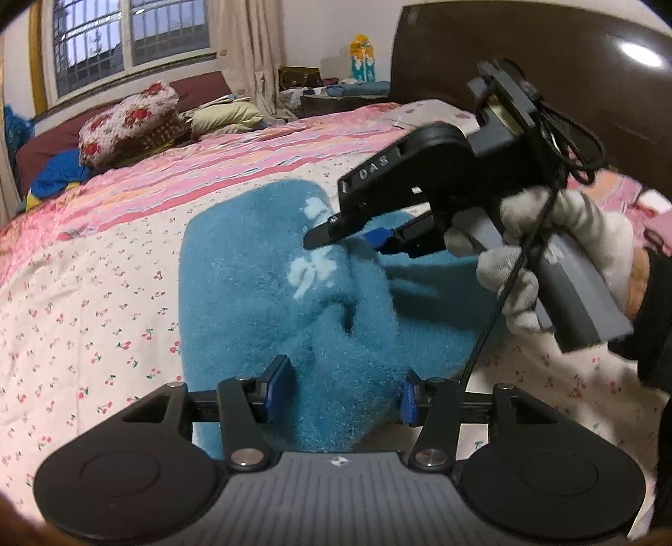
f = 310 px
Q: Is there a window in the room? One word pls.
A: Yes
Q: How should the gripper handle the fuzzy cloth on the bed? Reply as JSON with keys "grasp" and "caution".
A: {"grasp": "pinch a fold of the fabric between the jaws", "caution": "lift slowly so it doesn't snag or drag the sheet"}
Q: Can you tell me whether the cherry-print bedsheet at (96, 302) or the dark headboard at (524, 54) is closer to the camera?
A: cherry-print bedsheet
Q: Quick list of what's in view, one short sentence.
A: A bed with a patterned sheet, a striped quilt, pillows, a fuzzy blue-teal cloth, a gloved hand holding a black gripper device, a curtain and a window.
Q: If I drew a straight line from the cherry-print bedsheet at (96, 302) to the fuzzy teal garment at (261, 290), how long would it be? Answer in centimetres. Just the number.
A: 26.2
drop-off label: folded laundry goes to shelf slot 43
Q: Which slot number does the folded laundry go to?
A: Slot 43
